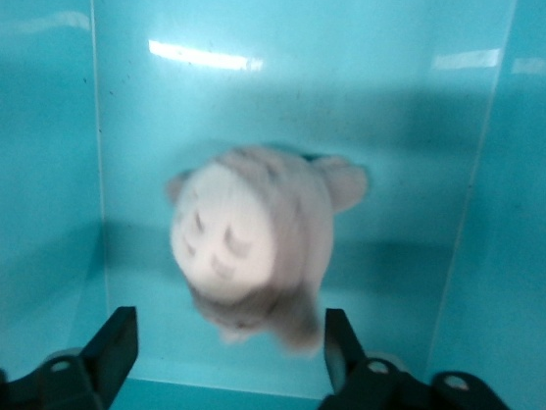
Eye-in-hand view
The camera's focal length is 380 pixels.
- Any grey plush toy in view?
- Yes
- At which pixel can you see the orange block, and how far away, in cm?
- I don't see any orange block in this image.
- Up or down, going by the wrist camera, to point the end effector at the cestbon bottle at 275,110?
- I don't see any cestbon bottle in this image.
